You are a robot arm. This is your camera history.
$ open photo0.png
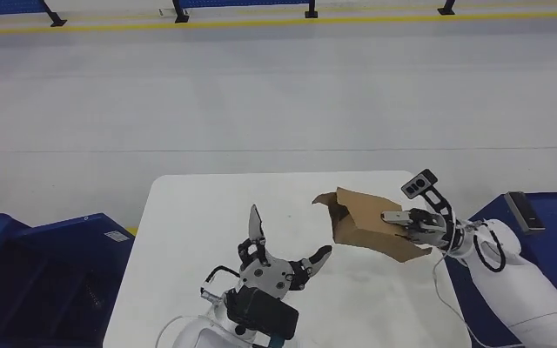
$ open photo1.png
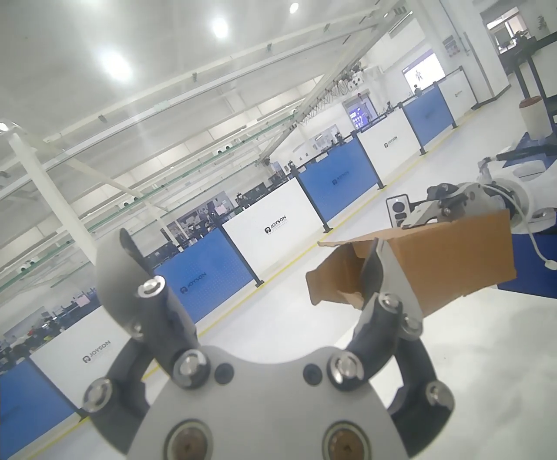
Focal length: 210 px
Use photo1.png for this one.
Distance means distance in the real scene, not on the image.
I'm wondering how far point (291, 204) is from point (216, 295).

Roughly 1.83 m.

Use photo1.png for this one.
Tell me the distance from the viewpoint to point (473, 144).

Roughly 3.04 m.

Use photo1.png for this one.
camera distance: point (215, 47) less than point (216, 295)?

No.

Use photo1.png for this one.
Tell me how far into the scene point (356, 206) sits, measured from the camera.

Roughly 3.71 m.

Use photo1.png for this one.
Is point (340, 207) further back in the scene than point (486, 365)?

Yes.

